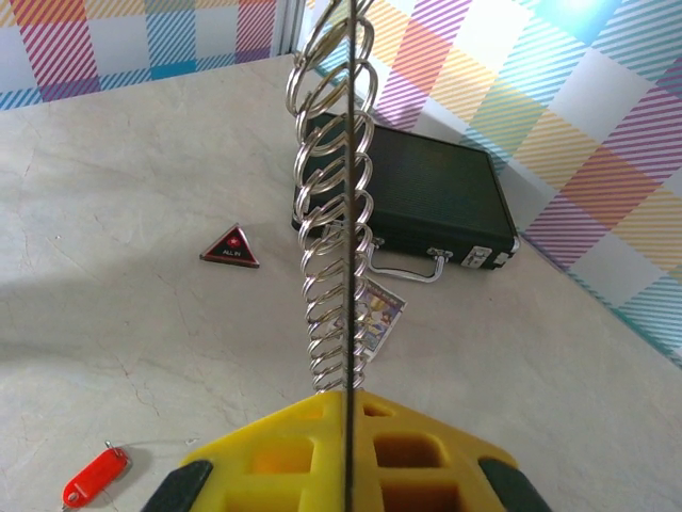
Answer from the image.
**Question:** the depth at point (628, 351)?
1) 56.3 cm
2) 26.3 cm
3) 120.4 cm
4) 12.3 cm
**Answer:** 1

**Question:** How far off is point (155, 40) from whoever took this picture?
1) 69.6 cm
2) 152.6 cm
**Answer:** 1

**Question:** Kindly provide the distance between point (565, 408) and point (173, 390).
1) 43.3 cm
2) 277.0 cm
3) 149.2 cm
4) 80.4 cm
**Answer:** 1

